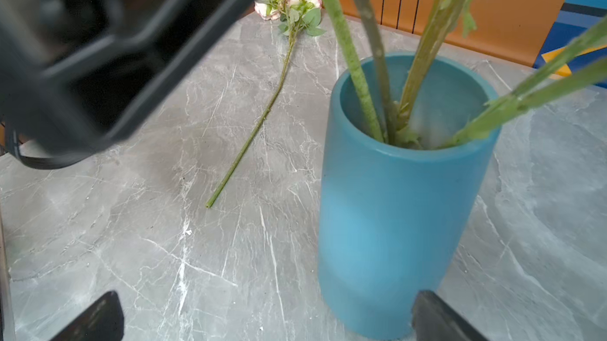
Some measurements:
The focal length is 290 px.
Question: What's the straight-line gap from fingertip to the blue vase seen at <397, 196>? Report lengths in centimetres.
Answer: I'd put it at 7.1 centimetres.

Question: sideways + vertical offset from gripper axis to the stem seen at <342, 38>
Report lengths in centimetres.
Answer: The gripper should go 3.8 centimetres right and 6.4 centimetres up.

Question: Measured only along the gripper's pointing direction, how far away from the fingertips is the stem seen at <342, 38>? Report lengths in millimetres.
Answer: About 83 millimetres along the axis.

